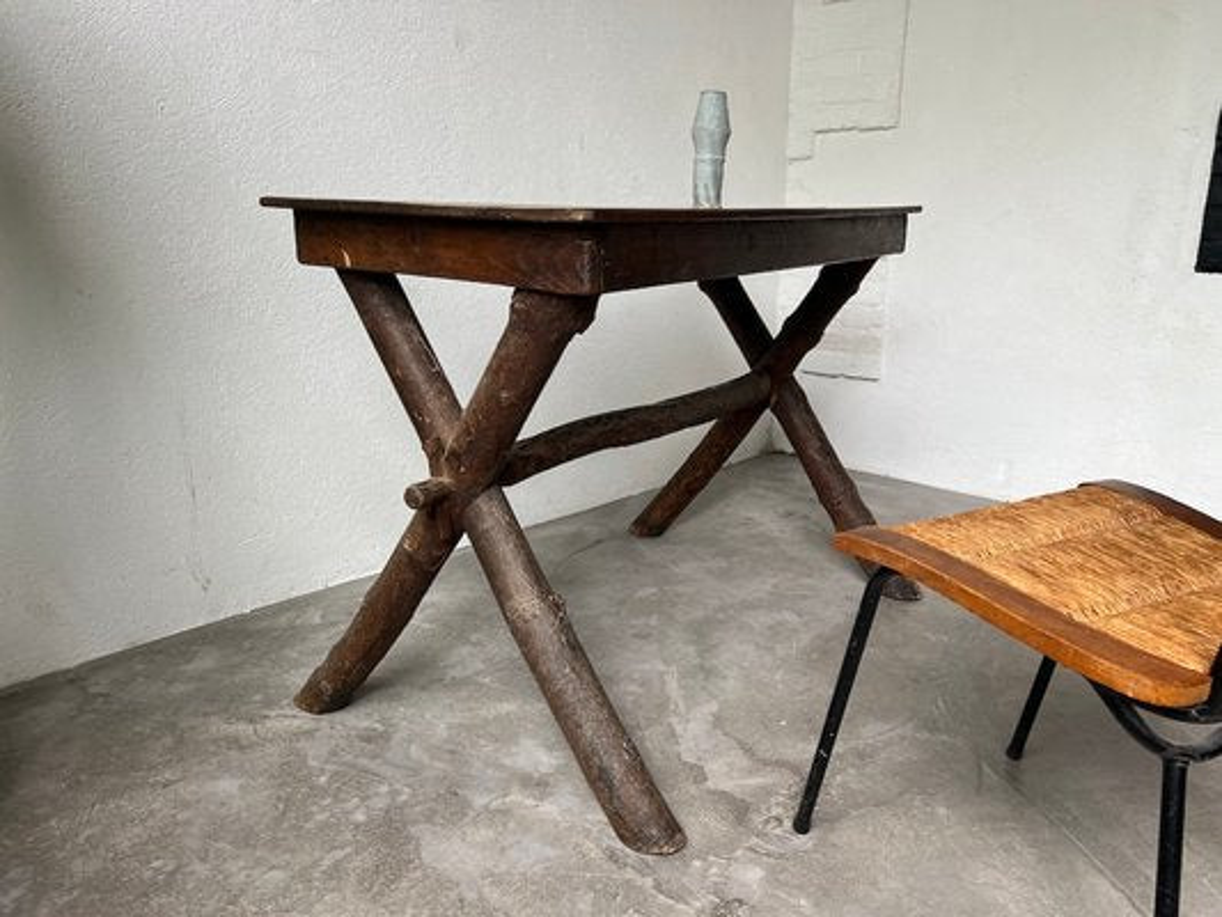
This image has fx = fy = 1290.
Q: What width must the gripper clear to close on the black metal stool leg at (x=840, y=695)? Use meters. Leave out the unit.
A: 0.02
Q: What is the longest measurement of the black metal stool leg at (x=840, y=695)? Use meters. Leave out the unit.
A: 0.38
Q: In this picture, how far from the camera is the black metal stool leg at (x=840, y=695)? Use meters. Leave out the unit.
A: 1.83
